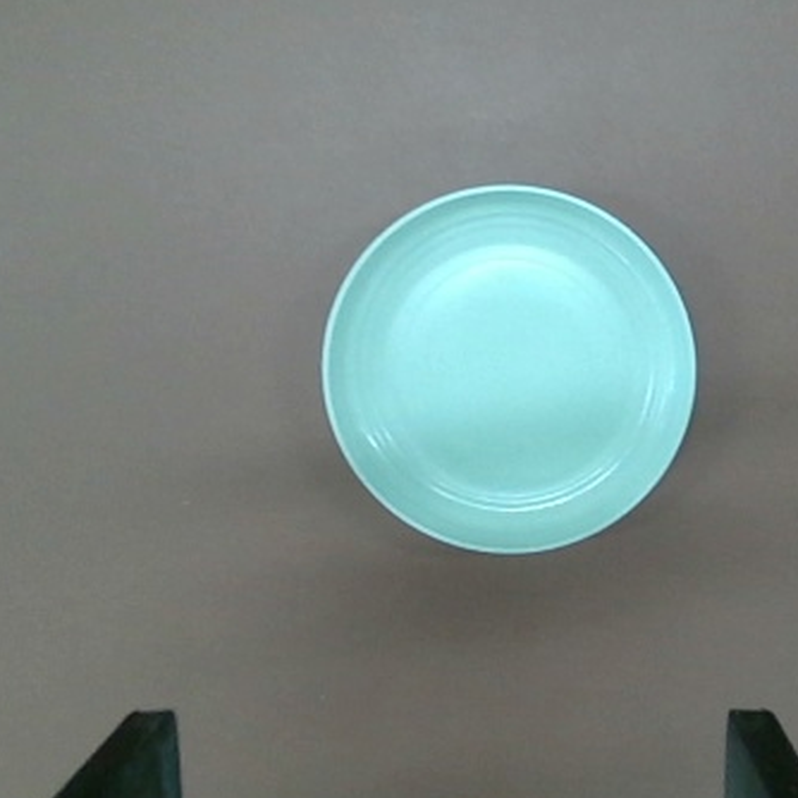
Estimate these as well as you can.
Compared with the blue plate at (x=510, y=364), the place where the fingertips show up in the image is lower.
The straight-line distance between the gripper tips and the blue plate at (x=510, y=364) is 353 millimeters.
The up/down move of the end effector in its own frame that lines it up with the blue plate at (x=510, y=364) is 41 millimeters up.
